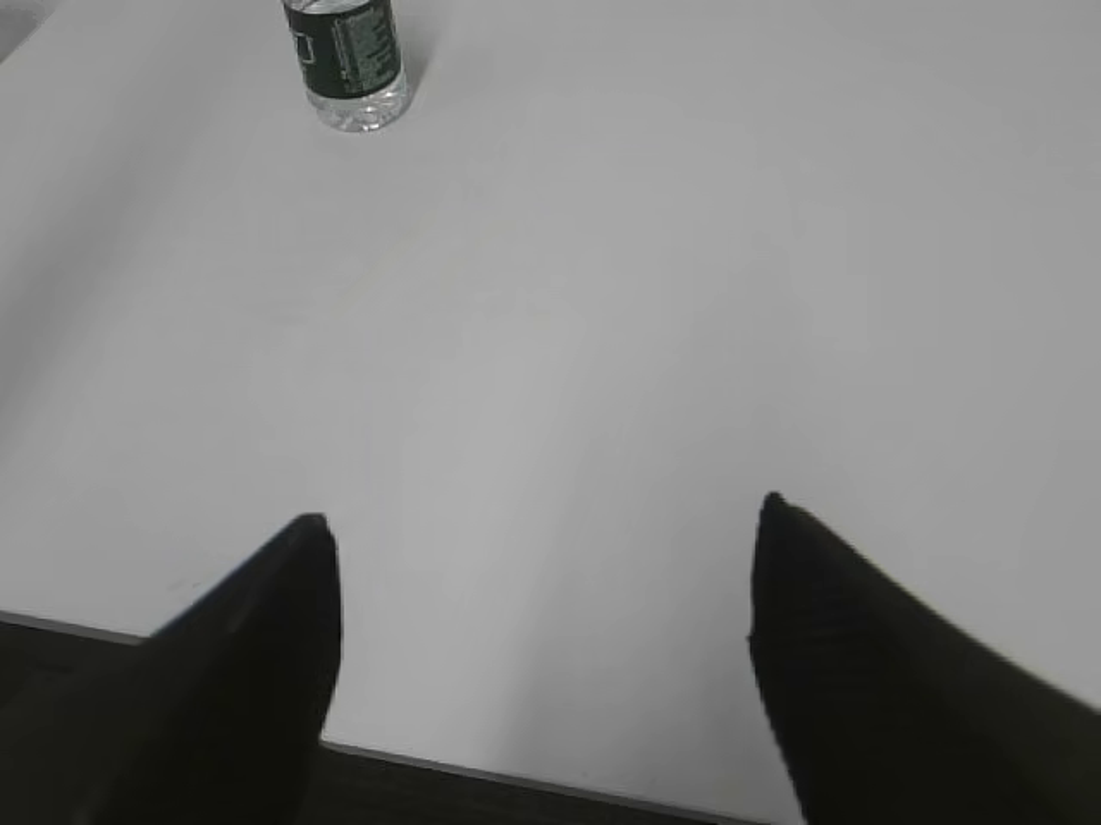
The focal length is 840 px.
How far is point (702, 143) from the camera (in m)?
0.506
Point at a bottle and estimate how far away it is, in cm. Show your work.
Pixel: (346, 38)
Endpoints: (303, 71), (400, 50)
Size in pixels = √((400 − 303)² + (71 − 50)²) = 99 px
Physical size ≈ 5.8 cm
Distance from the camera = focal length × physical size / size in pixels = 840 × 5.8 / 99 = 49.2 cm
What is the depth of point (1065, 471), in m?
0.379
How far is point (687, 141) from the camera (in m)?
0.507
